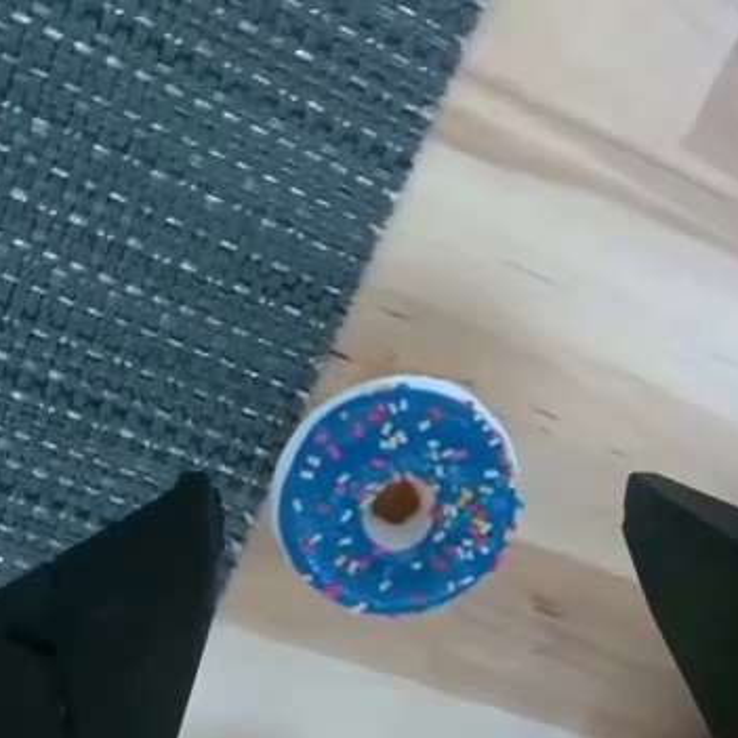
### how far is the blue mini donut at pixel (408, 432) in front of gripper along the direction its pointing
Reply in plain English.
Along the tool axis, the blue mini donut at pixel (408, 432) sits beyond the tool tip by 2.0 centimeters.

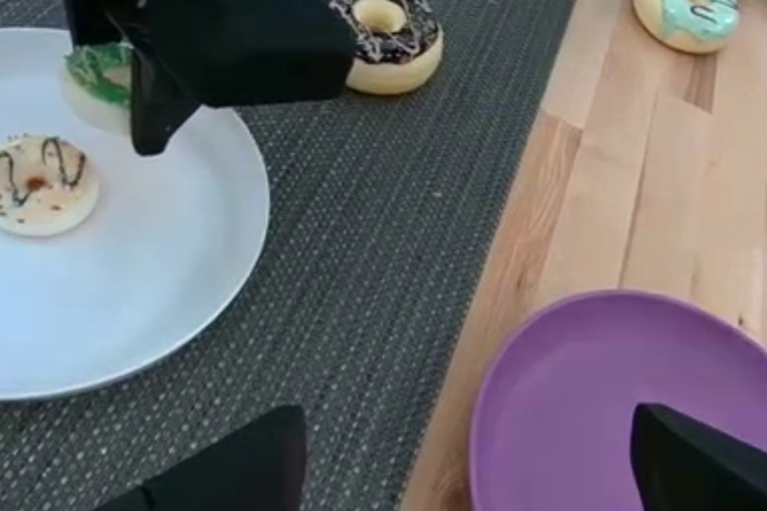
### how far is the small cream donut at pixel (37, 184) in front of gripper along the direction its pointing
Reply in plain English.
Along the tool axis, the small cream donut at pixel (37, 184) sits beyond the tool tip by 18.0 centimeters.

